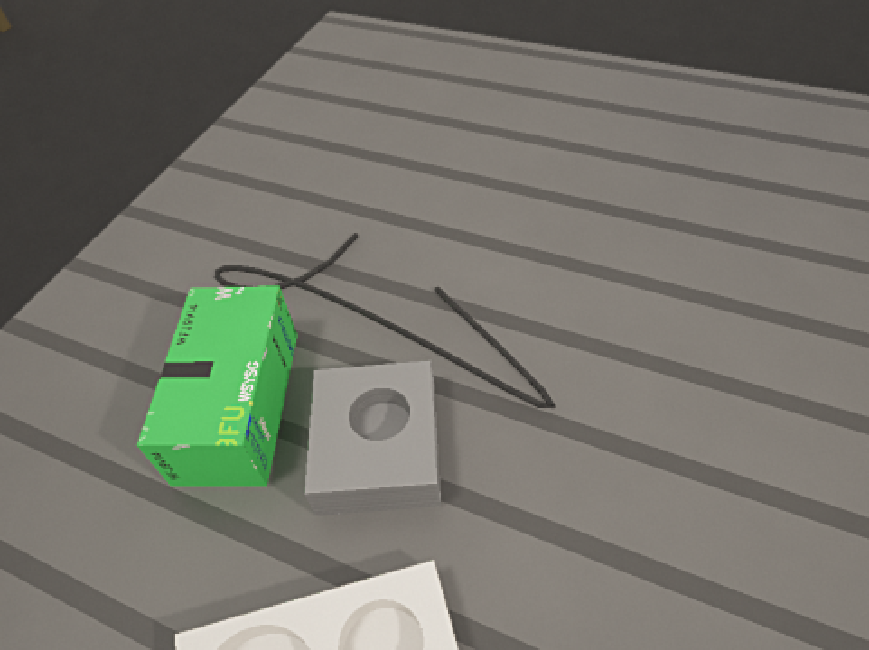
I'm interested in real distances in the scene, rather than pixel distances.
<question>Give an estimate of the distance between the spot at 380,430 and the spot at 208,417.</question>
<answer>0.072 meters</answer>
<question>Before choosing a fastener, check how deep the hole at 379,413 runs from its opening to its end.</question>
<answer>0.012 meters</answer>
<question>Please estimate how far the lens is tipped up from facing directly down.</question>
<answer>40 degrees</answer>
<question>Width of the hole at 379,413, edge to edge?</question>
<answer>0.027 meters</answer>
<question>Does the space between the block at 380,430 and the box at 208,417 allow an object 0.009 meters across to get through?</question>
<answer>Yes</answer>
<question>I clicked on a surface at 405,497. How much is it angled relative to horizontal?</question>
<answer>90 degrees</answer>
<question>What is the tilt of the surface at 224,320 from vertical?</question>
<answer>90 degrees</answer>
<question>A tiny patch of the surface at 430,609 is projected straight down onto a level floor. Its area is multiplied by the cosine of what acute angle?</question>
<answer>0 degrees</answer>
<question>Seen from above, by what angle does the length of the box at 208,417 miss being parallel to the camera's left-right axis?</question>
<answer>88 degrees</answer>
